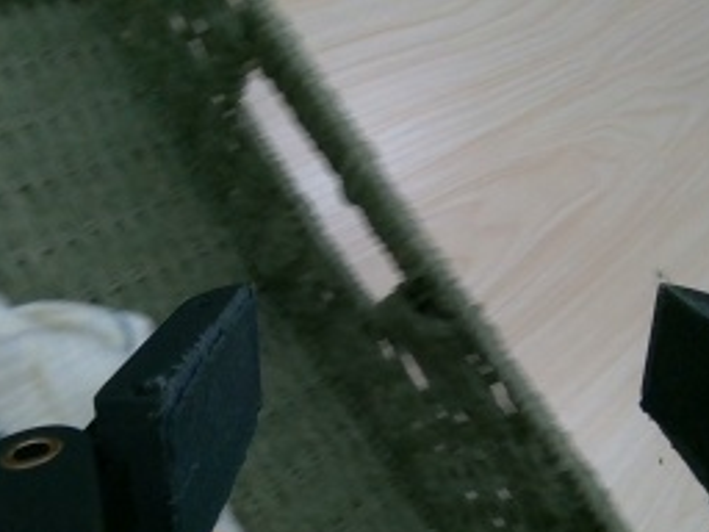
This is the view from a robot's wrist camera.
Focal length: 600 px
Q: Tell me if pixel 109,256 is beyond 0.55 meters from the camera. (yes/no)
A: No
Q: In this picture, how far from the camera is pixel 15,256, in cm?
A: Roughly 23.2 centimeters.
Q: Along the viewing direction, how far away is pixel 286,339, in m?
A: Depth: 0.253 meters.
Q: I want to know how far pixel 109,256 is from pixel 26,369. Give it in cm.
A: Just about 7.3 centimeters.
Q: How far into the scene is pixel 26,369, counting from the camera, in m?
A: Around 0.177 meters.
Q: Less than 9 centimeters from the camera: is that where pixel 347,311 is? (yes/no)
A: No
